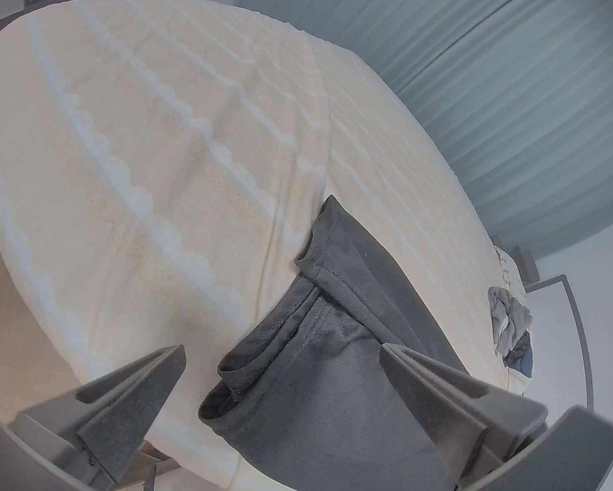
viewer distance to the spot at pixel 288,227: 16.9 cm
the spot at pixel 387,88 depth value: 91.2 cm
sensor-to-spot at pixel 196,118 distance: 14.9 cm
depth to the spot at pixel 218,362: 10.1 cm
